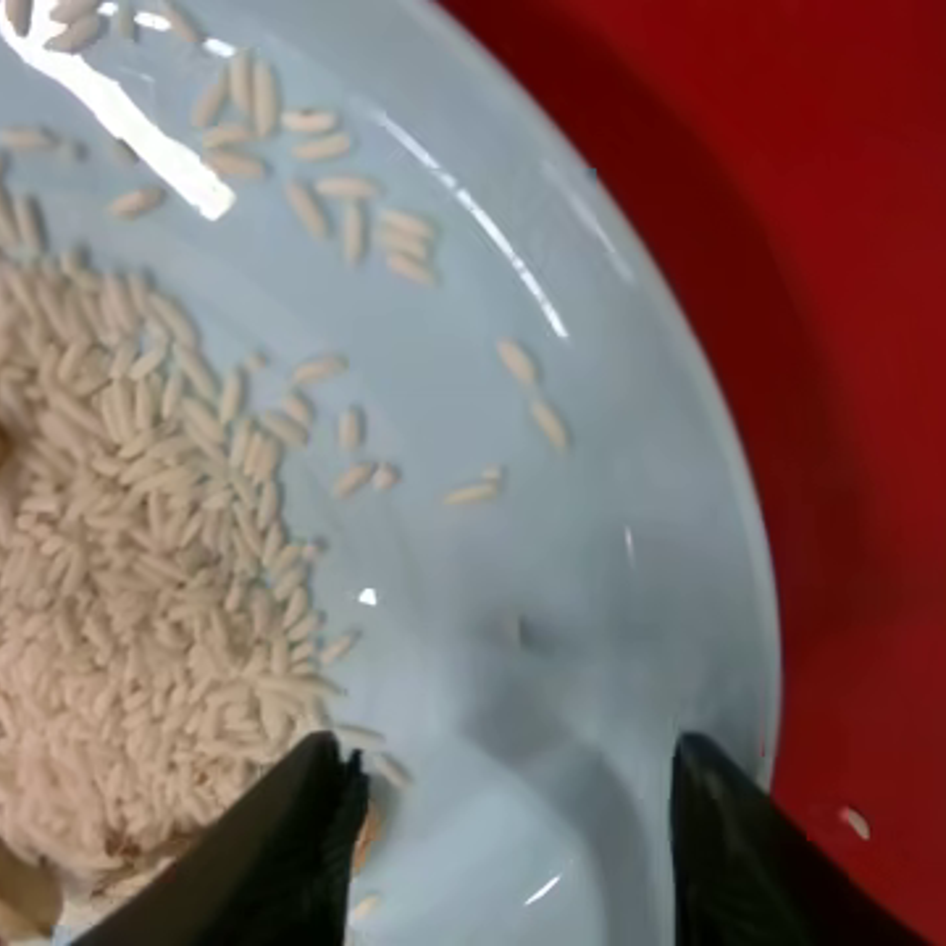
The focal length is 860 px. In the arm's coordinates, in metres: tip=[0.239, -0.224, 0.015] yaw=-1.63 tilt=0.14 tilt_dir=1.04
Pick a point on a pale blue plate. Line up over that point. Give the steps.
Pale blue plate: at (540, 526)
Going straight down, the gripper lands at: (524, 687)
Error right in the image ≈ 0.002 m
Error up in the image ≈ 0.023 m
Image right, in the arm's axes = (cos(yaw), sin(yaw)) = (cos(-1.63), sin(-1.63)) = (-0.059, -0.998)
Image up, in the arm's axes = (-sin(yaw), cos(yaw)) = (0.998, -0.059)
Move = error right × image right + error up × image up = 0.002 × (-0.059, -0.998) + 0.023 × (0.998, -0.059) = (0.023, -0.003) m
Target = tip + move = (0.239, -0.224) + (0.023, -0.003) = (0.262, -0.227) m
Distance to move = √(0.023² + (-0.003)²) = 0.023 m
Lined up before moving (within 0.02 m)? 0.023 ≥ 0.02, so no
